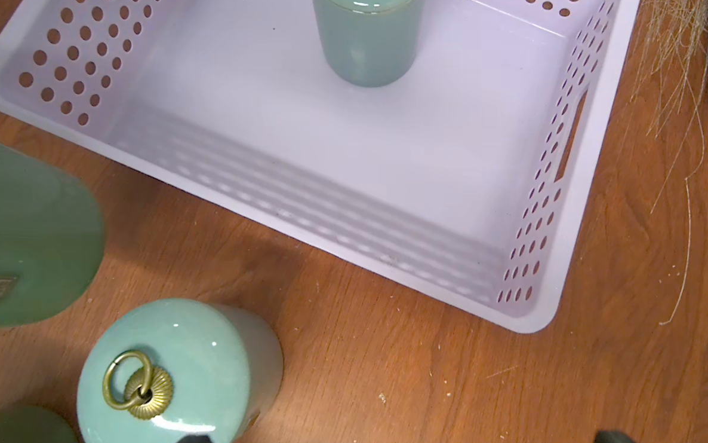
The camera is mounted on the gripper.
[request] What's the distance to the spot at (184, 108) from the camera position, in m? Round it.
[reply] Around 0.33 m.
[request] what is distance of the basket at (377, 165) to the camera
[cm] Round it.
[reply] It's about 31 cm away.
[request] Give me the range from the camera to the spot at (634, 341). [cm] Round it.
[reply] 27 cm or so.
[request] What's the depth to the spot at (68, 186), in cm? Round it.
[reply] Maybe 21 cm.
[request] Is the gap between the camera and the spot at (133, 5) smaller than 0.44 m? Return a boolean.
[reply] true
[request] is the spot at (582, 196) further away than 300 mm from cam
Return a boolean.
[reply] false
